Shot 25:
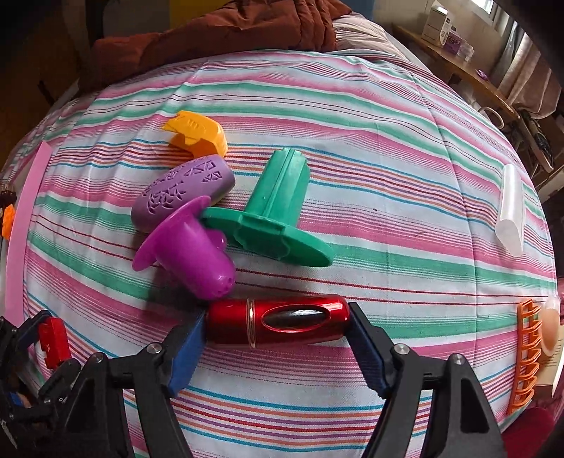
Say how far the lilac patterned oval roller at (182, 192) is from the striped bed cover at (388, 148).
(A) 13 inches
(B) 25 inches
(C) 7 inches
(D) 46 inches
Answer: (C)
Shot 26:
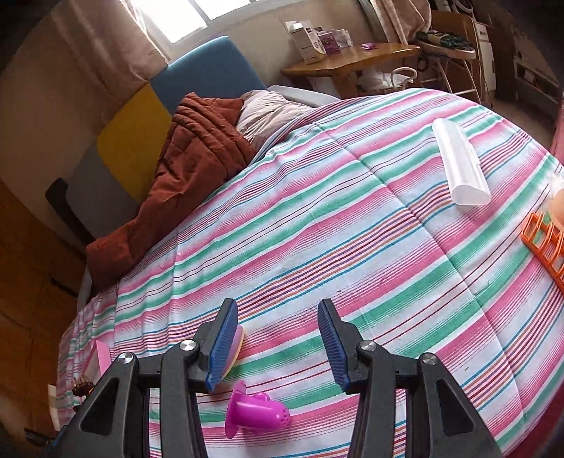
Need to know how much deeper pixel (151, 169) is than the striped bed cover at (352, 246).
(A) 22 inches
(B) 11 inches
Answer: (A)
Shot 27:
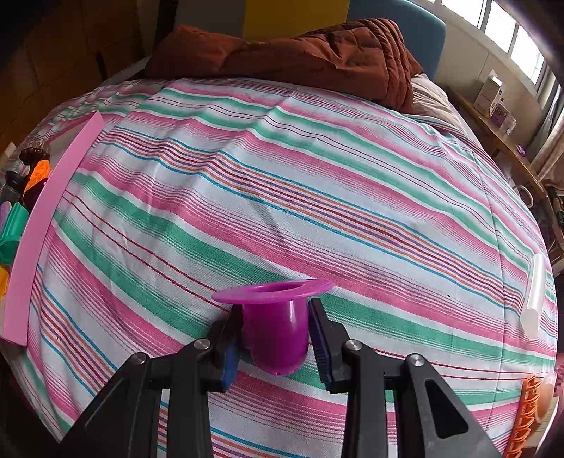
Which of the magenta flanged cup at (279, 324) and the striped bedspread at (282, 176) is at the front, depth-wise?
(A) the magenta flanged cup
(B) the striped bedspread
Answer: (A)
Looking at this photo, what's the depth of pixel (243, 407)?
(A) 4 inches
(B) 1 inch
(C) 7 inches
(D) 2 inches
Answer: (A)
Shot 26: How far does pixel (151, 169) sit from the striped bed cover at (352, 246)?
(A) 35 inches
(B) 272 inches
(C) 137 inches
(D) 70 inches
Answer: (A)
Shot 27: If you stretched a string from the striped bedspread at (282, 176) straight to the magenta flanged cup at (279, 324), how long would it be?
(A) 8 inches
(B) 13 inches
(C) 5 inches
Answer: (C)
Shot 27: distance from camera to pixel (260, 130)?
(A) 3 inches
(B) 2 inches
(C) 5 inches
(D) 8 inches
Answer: (D)
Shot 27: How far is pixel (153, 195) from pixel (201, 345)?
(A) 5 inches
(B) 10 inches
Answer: (A)
